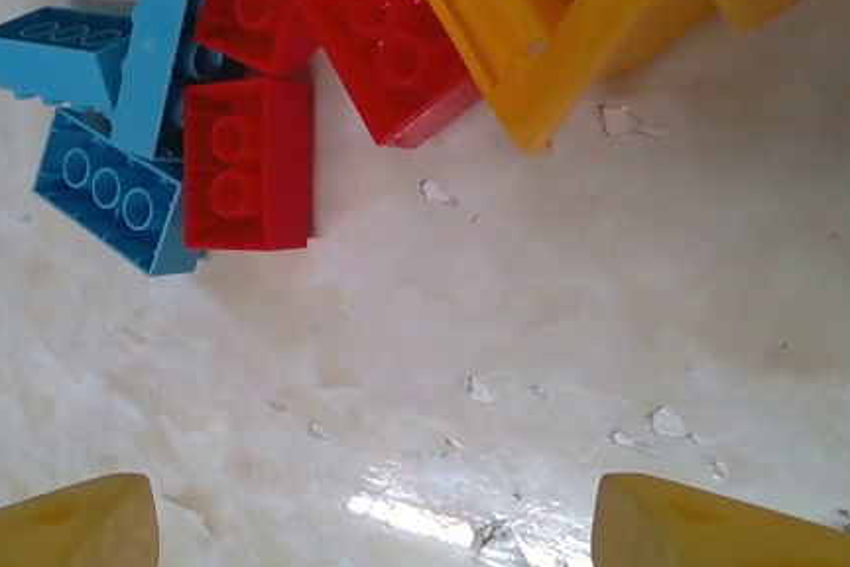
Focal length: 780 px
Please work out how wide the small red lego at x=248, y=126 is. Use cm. 3.8 centimeters
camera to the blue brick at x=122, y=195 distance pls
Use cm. 24.5 centimeters
